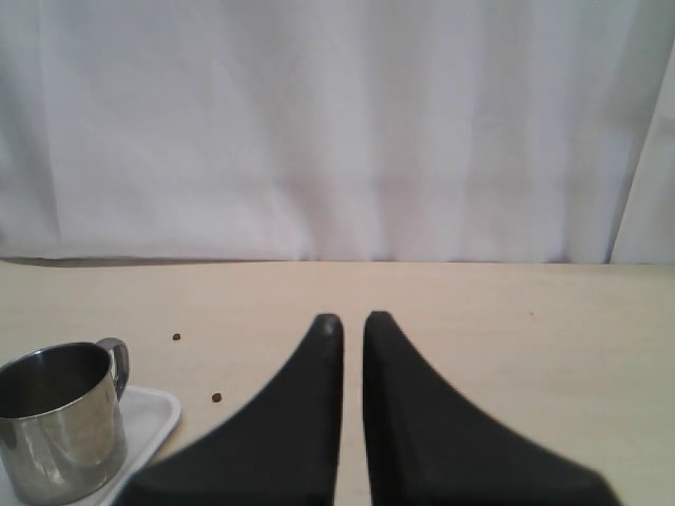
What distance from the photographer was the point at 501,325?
0.601 metres

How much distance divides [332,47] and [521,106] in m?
0.253

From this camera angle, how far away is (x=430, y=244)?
29.87 inches

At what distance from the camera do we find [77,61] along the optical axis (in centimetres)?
65.3

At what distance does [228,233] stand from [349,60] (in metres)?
0.295

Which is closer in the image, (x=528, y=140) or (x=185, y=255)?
(x=528, y=140)

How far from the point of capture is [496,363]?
1.739ft

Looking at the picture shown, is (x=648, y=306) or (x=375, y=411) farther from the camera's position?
(x=648, y=306)

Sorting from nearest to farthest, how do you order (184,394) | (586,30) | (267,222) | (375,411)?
(375,411) → (184,394) → (586,30) → (267,222)

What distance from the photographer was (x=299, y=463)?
58 millimetres

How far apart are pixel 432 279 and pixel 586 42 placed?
0.352 meters

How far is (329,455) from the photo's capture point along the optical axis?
0.203 ft

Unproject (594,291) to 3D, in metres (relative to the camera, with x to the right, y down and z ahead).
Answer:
(0.336, 0.077, 0.683)

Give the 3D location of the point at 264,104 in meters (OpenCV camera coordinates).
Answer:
(-0.093, -0.165, 0.674)

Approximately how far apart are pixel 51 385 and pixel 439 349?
0.361 m

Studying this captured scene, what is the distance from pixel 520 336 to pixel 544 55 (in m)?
0.345

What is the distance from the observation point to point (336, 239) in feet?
2.484

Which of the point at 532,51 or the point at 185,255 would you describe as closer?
the point at 532,51

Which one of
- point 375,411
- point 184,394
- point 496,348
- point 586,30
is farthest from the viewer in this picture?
point 586,30

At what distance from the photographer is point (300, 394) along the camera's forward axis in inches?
3.11

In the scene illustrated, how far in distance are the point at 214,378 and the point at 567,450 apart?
0.315 metres

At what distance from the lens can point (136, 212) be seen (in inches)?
29.09

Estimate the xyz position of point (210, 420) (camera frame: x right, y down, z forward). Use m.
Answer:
(-0.108, 0.161, 0.448)
